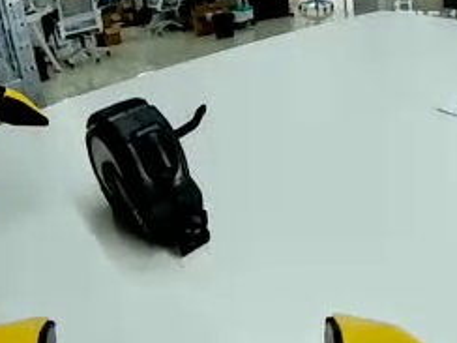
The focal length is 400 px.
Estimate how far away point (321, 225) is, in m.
0.246
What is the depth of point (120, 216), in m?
0.282
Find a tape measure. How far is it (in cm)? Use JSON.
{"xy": [143, 167], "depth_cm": 23.8}
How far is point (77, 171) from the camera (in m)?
0.373
